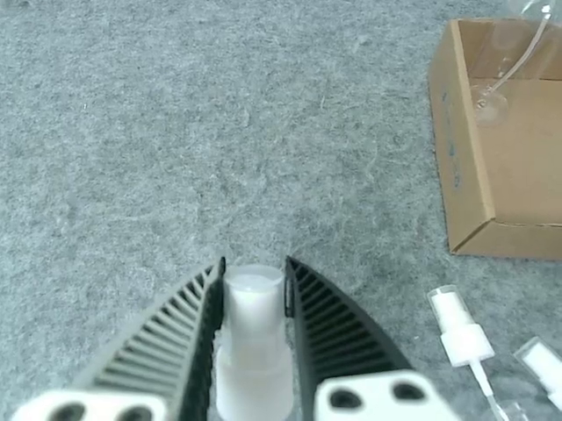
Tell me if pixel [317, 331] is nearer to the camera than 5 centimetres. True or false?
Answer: false
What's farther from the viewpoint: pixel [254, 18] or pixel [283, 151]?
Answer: pixel [254, 18]
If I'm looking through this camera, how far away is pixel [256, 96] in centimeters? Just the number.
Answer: 28.3
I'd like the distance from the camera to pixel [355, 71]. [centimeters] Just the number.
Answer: 29.4
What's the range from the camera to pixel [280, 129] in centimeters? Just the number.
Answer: 27.1
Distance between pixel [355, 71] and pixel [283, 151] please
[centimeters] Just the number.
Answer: 8.9
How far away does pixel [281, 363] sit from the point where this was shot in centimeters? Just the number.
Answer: 12.8
